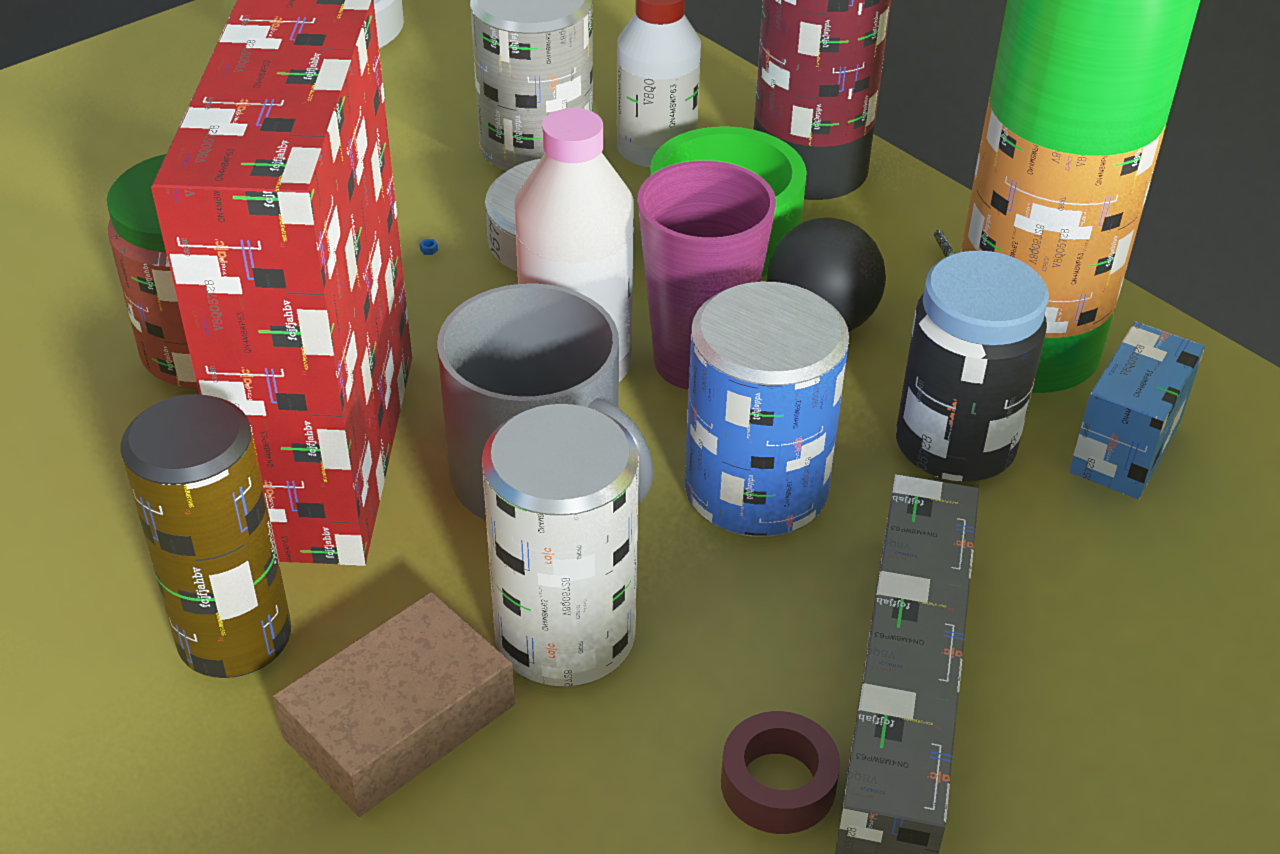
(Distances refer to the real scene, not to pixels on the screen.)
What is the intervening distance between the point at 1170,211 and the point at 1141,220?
0.046 m

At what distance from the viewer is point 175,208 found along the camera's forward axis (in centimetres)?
65.5

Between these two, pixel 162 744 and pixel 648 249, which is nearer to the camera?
pixel 162 744

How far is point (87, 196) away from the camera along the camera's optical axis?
102.0 centimetres

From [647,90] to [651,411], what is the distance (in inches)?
9.43

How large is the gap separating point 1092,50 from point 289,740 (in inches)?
18.92

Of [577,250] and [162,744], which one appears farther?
[577,250]

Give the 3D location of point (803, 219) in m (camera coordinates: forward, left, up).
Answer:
(1.013, -0.102, 0.129)

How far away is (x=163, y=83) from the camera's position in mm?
1118

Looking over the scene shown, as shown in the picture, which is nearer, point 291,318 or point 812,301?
point 291,318

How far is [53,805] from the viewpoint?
2.287ft

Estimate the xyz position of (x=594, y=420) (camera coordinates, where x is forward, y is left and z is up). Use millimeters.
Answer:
(699, 19, 3)

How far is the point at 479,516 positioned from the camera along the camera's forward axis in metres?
0.823

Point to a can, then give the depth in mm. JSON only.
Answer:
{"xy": [763, 407], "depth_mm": 752}

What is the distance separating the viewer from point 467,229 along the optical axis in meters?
1.001

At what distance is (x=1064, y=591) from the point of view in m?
0.793

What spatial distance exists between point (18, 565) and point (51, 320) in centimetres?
19.0

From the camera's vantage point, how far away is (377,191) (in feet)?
2.588
